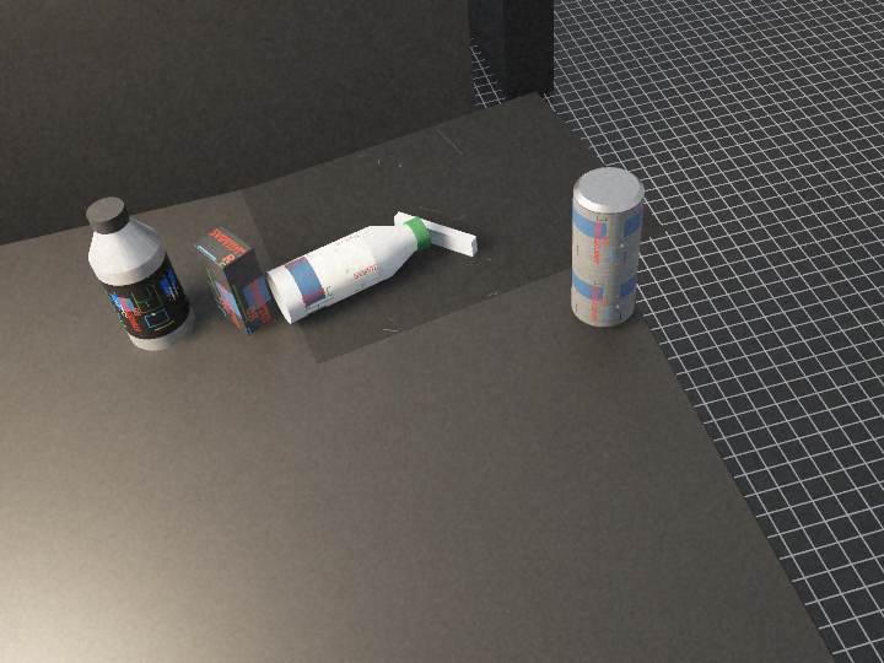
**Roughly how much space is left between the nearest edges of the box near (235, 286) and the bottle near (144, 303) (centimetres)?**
2.3

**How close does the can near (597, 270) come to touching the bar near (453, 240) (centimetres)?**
10.7

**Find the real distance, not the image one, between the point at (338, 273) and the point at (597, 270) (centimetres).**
22.3

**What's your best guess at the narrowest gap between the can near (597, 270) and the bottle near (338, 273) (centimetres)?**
13.8

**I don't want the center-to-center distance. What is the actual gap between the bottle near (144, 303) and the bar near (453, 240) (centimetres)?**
20.5

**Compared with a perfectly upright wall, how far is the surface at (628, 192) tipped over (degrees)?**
89

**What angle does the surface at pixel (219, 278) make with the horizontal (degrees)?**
90

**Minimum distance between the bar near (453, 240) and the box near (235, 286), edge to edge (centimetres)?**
14.6

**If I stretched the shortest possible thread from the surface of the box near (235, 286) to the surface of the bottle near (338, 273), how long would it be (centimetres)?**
0.6

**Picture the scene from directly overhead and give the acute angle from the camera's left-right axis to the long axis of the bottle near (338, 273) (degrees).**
30

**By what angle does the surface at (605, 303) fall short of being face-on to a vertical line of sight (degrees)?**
90

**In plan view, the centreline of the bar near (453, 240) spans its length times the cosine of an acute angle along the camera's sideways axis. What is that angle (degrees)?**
30

